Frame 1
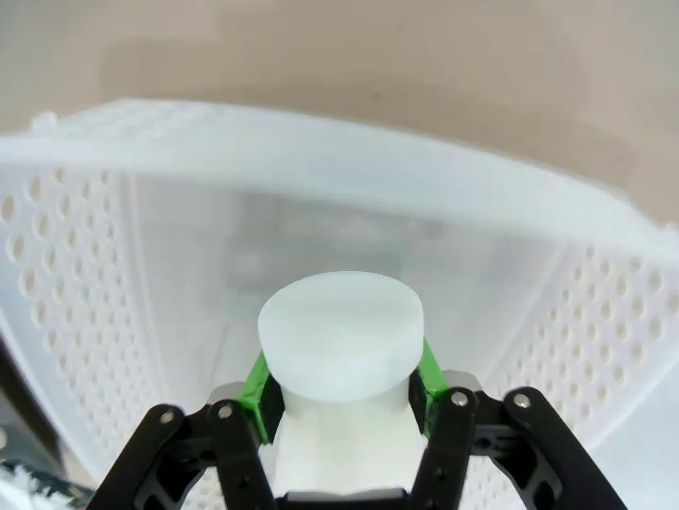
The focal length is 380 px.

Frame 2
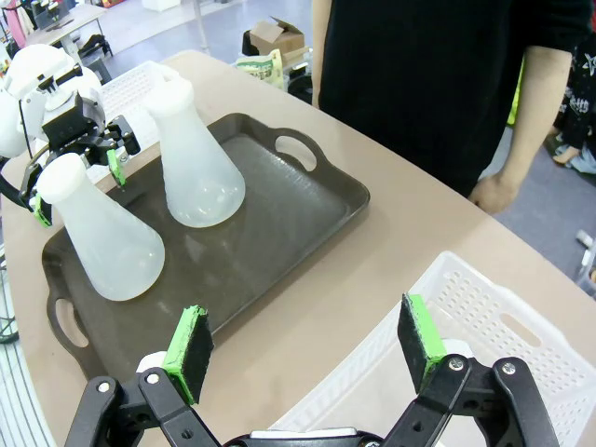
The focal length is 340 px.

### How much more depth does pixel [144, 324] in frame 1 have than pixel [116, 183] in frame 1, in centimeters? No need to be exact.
4 centimetres.

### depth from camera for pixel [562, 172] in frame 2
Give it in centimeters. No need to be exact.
154 centimetres.

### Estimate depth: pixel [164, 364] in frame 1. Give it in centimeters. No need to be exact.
19 centimetres.

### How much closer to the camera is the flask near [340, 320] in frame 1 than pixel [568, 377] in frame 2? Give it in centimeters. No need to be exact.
11 centimetres.

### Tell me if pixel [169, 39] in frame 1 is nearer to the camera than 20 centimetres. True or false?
True.

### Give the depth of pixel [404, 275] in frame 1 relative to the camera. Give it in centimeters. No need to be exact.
16 centimetres.

